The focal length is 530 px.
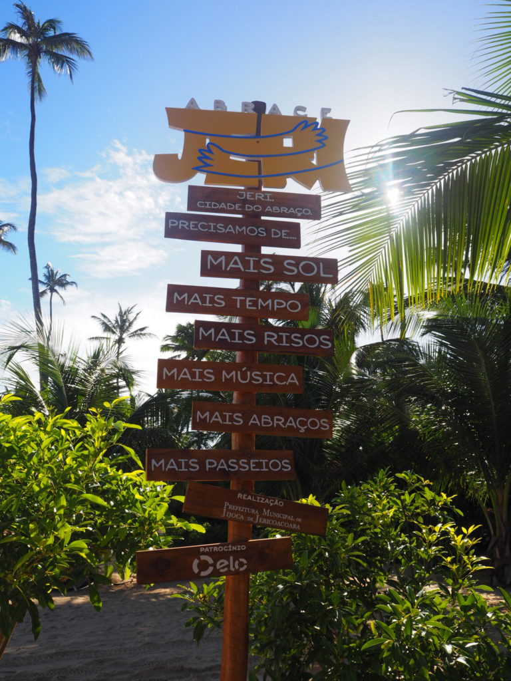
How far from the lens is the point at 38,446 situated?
279 centimetres

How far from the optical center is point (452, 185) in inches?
116

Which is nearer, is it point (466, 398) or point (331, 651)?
point (331, 651)

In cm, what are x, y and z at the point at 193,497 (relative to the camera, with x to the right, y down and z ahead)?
(-39, 97, 330)

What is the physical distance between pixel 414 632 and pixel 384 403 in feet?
24.0

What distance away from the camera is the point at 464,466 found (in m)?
8.93

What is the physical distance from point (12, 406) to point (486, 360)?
7443 millimetres

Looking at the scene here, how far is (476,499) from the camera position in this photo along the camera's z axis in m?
10.1

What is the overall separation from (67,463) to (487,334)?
6.97m

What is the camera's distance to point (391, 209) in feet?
10.2

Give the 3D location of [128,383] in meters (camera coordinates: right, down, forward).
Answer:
(-2.55, 0.86, 10.70)

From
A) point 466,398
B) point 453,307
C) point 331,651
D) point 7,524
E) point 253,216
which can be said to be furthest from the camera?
point 466,398

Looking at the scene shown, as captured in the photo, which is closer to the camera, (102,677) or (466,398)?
(102,677)

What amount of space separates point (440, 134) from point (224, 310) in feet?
5.63

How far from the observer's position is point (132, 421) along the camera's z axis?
1025 cm

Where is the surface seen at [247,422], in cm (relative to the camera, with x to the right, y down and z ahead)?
(-5, 54, 353)

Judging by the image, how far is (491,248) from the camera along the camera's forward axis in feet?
9.48

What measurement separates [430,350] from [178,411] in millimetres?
5905

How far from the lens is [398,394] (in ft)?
30.4

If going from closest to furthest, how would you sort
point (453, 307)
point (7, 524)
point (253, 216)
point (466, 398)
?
1. point (7, 524)
2. point (253, 216)
3. point (453, 307)
4. point (466, 398)

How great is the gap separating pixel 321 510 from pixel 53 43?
25792 millimetres

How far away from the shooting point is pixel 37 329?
9.44 meters
